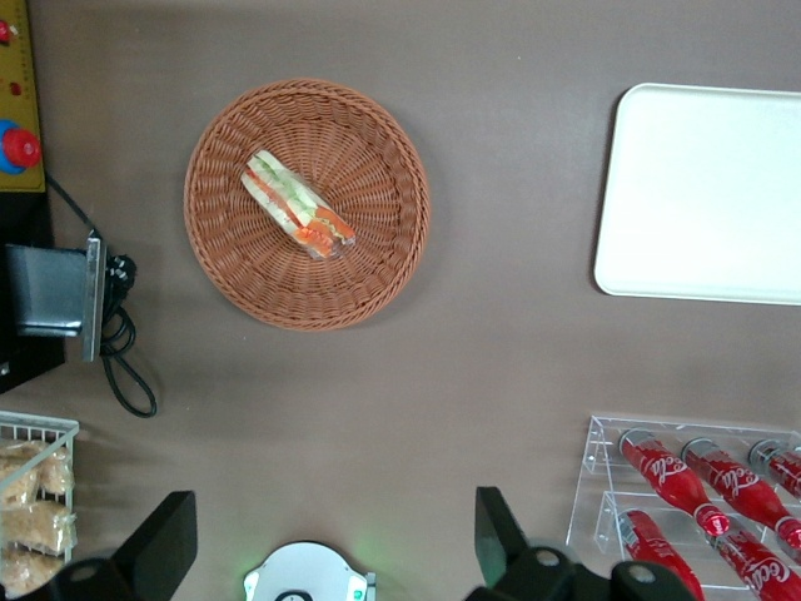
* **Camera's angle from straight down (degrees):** 11
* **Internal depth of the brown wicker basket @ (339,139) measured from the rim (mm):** 45
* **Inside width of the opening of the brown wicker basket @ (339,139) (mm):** 266
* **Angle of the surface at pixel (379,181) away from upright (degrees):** 80
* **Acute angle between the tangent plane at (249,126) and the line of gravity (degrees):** 48
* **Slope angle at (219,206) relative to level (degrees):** 44
